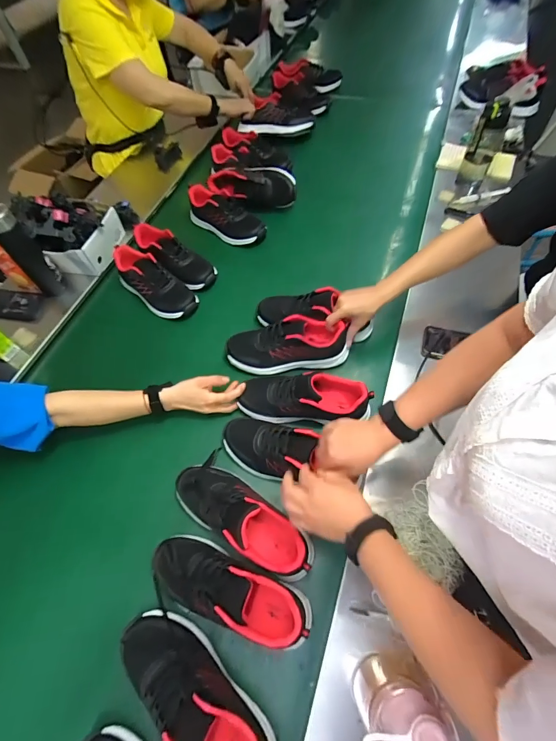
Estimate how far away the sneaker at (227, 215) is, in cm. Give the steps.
Edges: (188, 191), (264, 238)
Real size across the line of sight: about 25.9 cm
Size in the image = sqrt((264 - 188)^2 + (238 - 191)^2) = 89 px
Focal length: about 350 px
Depth = focal length * real size / size in the image = 350 * 25.9 / 89 = 101.9 cm
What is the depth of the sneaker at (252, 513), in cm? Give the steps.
Edges: (180, 472), (310, 568)
Real size across the line of sight: about 26.9 cm
Size in the image = sqrt((310 - 180)^2 + (568 - 472)^2) = 162 px
Depth = focal length * real size / size in the image = 350 * 26.9 / 162 = 58.1 cm
